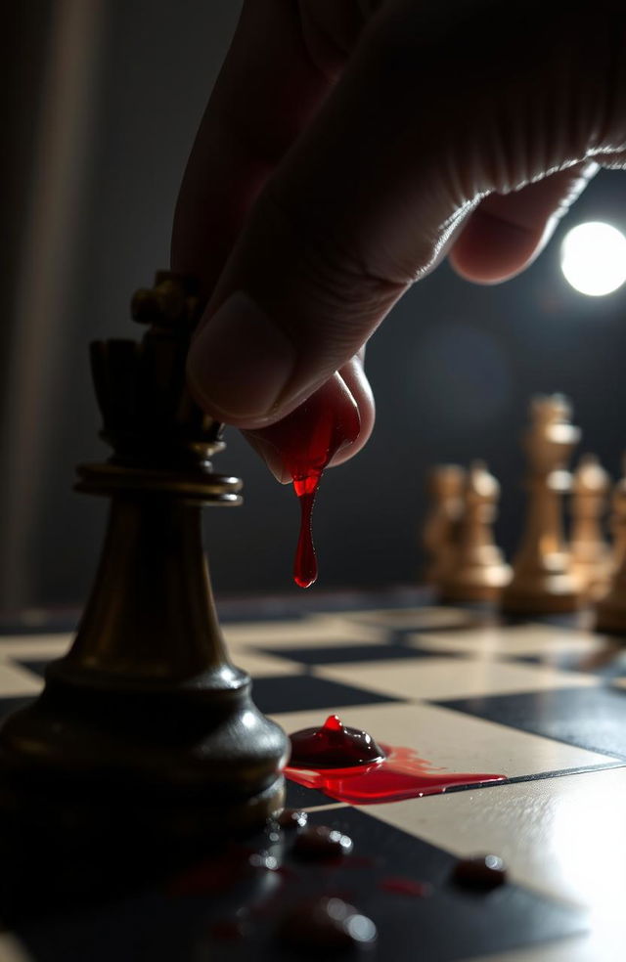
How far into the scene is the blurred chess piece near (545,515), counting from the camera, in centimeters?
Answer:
~58.9 centimetres
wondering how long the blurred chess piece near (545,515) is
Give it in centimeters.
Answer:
~8.3 centimetres
